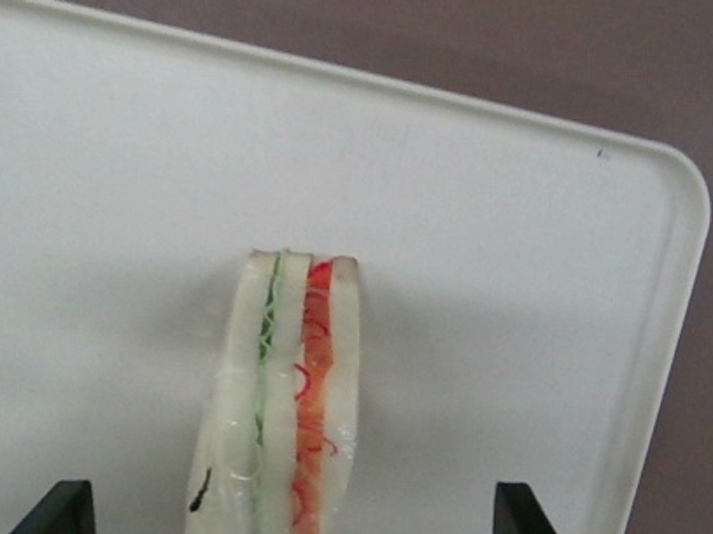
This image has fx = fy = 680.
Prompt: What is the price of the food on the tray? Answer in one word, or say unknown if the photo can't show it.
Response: Unknown

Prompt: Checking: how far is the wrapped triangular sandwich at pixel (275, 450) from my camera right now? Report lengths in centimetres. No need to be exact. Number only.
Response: 23

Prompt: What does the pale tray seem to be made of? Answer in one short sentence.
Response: It seems to be made of plastic.

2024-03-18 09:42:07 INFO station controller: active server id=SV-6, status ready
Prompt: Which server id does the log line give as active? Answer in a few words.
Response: The id is SV-6.

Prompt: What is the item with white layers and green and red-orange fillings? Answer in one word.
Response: Sandwich

